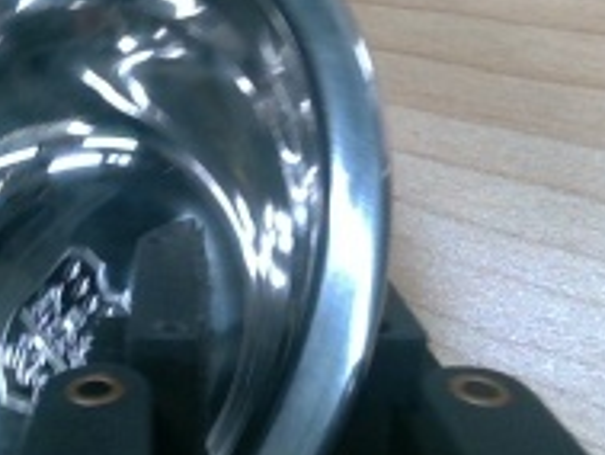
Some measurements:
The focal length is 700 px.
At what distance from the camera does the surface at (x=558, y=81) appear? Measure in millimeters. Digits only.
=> 125
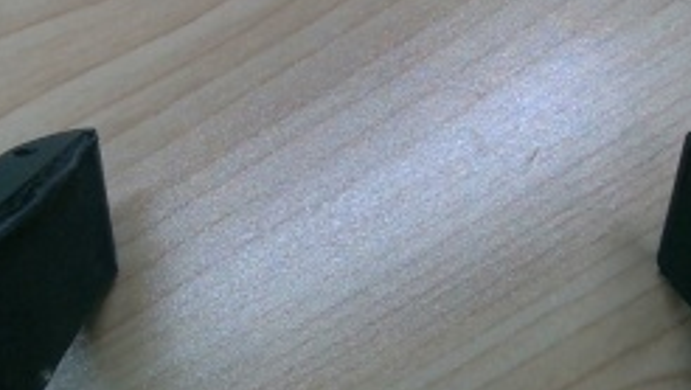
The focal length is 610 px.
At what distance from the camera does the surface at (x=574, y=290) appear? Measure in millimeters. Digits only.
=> 102
